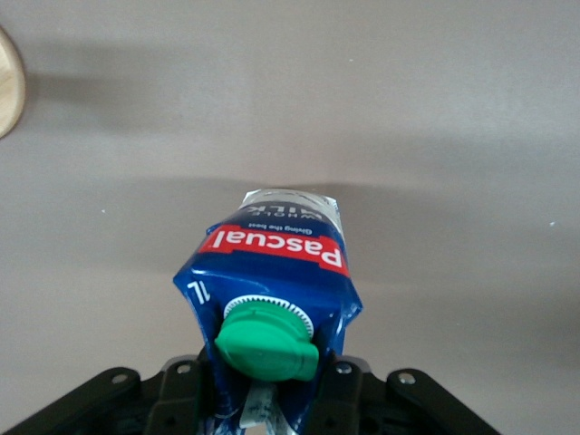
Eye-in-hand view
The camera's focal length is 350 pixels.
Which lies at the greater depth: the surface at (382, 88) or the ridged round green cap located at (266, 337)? the surface at (382, 88)
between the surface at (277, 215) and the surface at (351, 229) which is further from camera the surface at (351, 229)
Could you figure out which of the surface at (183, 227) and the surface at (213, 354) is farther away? the surface at (183, 227)
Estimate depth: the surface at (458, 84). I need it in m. roughly 0.314 metres
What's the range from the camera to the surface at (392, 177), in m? roughly 0.336 metres
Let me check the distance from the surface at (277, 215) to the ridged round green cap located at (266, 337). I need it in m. roughly 0.063 metres
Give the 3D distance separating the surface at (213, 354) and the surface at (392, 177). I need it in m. roughly 0.264 metres
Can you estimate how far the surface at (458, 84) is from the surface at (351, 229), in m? roughly 0.164 metres
